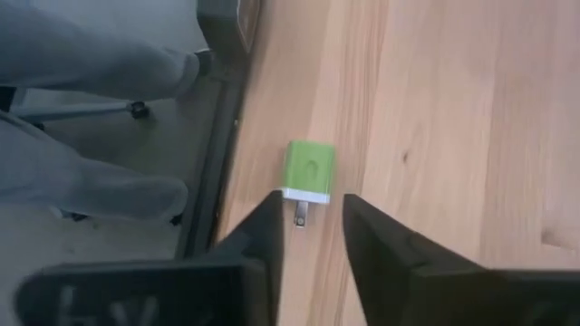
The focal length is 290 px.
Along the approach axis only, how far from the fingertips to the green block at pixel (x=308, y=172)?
7.8 cm.
